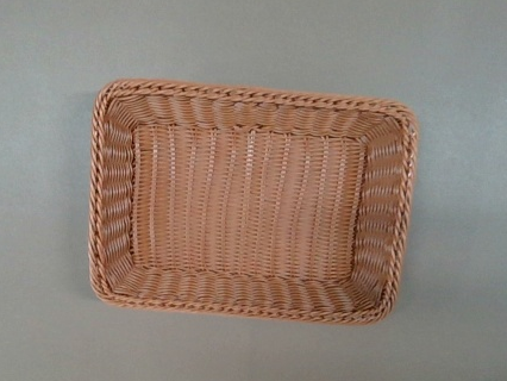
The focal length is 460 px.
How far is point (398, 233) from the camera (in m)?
0.502
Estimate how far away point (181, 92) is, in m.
0.475
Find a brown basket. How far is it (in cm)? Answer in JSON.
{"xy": [250, 201], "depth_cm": 55.5}
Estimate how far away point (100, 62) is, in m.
0.529
